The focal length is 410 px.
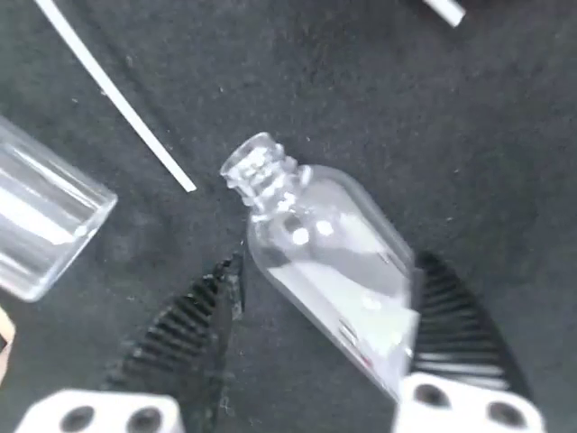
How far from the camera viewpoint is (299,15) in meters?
0.124

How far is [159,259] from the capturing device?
0.522 feet

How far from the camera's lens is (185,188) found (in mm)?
147

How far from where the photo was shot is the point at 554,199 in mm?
155

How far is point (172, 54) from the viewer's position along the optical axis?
0.127m

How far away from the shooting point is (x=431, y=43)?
0.129 metres

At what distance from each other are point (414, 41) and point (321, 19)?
30 mm

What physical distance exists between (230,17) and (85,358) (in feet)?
0.496

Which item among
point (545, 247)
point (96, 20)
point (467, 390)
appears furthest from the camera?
point (545, 247)

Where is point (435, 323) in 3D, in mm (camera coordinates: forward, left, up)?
(96, -36, -26)

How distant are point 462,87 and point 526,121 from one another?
27 millimetres

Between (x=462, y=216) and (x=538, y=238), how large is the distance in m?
0.034

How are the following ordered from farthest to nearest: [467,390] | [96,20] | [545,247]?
1. [545,247]
2. [96,20]
3. [467,390]

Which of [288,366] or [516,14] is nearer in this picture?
[516,14]

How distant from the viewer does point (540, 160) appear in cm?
14.7

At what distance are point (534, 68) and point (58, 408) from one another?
0.159m

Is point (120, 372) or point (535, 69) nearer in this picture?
point (120, 372)

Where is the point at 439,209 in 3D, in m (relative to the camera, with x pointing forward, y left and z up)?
(0.154, -0.059, 0.001)

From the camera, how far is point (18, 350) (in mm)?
175

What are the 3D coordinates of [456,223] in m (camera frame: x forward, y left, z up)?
(0.157, -0.067, -0.004)

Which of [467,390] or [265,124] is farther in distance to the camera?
[265,124]

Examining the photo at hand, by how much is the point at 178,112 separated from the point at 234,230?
0.155 ft

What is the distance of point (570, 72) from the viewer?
13.4cm
